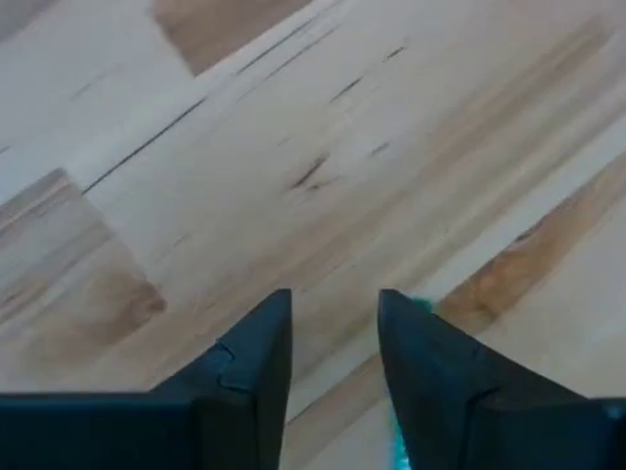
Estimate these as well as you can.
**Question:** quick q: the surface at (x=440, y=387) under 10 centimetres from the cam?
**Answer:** Yes.

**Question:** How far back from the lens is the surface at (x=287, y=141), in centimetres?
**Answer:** ~12 centimetres.

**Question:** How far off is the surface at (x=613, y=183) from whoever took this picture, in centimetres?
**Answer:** ~14 centimetres.

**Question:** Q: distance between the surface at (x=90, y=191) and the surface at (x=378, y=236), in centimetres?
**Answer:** ~8 centimetres.

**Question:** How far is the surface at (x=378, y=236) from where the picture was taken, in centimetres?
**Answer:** ~12 centimetres.

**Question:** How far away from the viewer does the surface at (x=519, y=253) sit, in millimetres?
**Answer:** ~133 millimetres.

